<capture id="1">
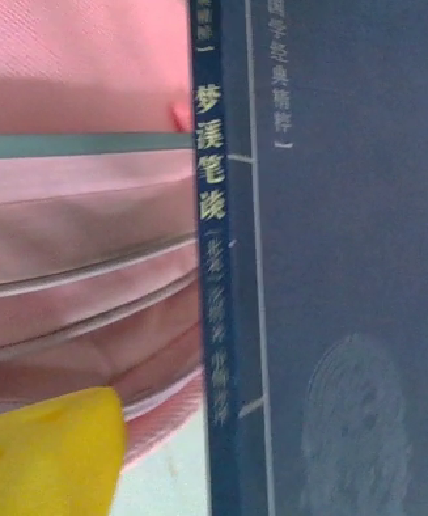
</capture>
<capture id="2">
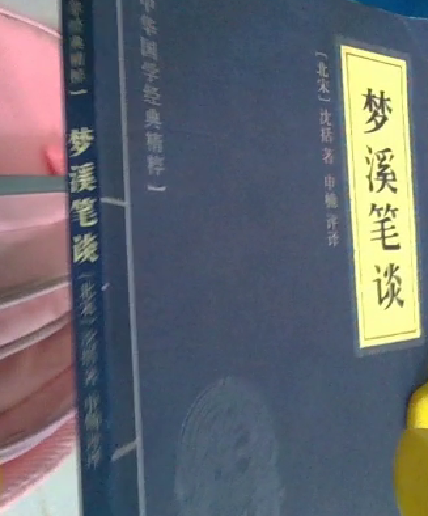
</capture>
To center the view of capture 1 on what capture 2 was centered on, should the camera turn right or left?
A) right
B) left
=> A
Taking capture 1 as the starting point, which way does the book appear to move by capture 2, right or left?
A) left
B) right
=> A
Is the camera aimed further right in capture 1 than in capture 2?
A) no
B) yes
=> A
